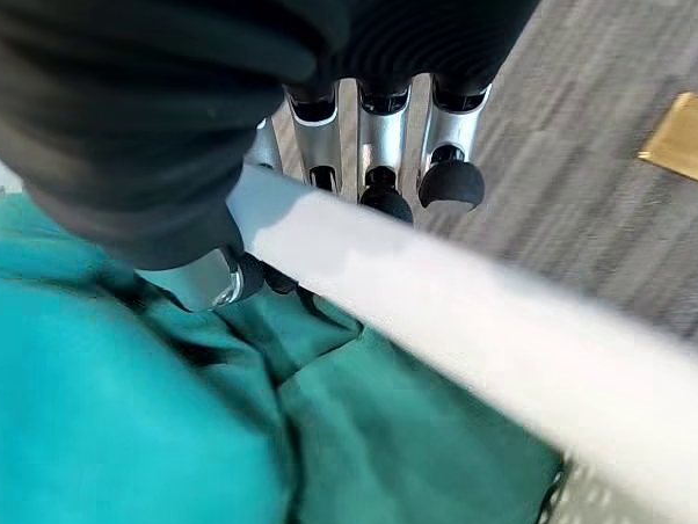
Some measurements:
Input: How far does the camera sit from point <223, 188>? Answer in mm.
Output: Approximately 65 mm.
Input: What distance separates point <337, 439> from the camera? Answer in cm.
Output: Approximately 12.2 cm.
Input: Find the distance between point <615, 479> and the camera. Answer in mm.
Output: Approximately 65 mm.
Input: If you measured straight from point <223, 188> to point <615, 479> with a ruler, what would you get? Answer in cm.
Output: Approximately 8.7 cm.
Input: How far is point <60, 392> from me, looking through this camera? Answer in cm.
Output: Approximately 9.7 cm.
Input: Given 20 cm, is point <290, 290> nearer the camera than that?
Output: Yep.
